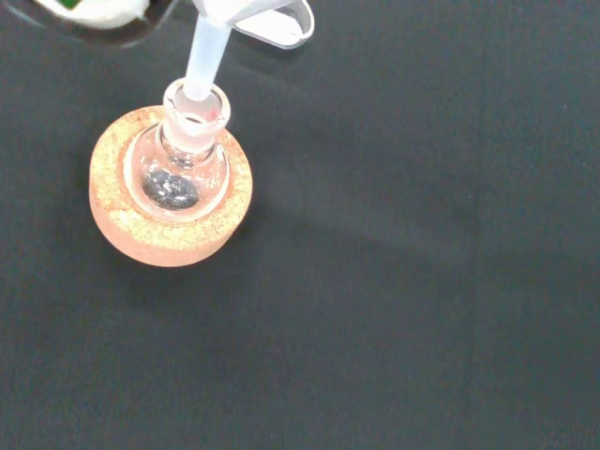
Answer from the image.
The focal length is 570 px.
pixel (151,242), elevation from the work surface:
3 centimetres
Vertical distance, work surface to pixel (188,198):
3 centimetres
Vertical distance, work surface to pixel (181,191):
4 centimetres
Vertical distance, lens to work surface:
29 centimetres
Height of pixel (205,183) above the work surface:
4 centimetres
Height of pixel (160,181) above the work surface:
4 centimetres
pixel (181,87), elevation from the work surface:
9 centimetres
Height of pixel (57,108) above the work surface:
0 centimetres
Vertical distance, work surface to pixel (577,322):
0 centimetres
